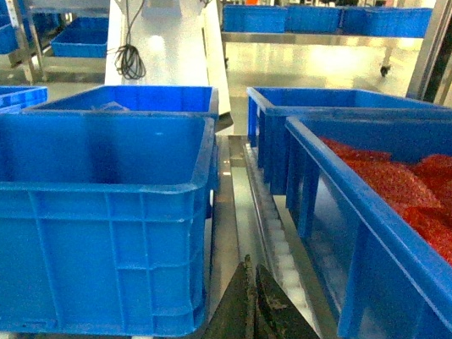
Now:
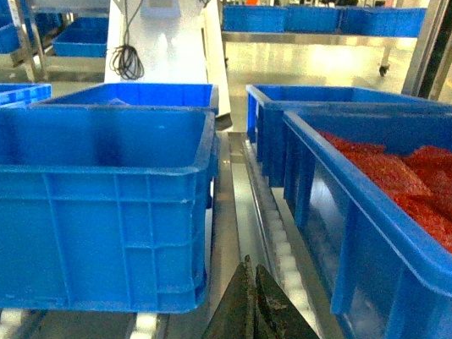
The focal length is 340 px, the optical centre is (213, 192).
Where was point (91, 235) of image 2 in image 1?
[82, 255]
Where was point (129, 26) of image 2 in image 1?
[130, 26]
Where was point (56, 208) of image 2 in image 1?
[44, 227]
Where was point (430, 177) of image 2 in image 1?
[440, 187]
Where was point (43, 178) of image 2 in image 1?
[29, 196]
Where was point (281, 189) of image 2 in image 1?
[283, 197]
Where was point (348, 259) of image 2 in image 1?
[357, 281]
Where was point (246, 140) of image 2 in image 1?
[247, 144]
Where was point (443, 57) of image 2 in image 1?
[450, 59]
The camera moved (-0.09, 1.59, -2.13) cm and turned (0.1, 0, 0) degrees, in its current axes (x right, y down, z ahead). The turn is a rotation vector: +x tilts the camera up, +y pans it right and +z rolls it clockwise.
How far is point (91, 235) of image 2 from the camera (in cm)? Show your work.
Match in image 1: (82, 255)
Lens distortion: small
Without the rotation = (82, 255) rotated by (-0.1, 0, 0) degrees = (82, 256)
Shift in y = 256 - 235 = 21 px
Pixels from centre = 256 - 192 = 64 px
Depth = (focal length · move down - pixels from centre · move ahead) / shift = (340 · 1.59 - 64 · (-2.13)) / 21 = (540.6 - (-136.32)) / 21 = 676.92 / 21 = 32.2 cm
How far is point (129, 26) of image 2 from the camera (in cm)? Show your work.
Match in image 1: (130, 26)
Lens distortion: small
Without the rotation = (130, 26) rotated by (-0.1, 0, 0) degrees = (130, 27)
Shift in x = 130 - 129 = 1 px, too small to triangulate
Estimated depth ≈ 129.3 cm
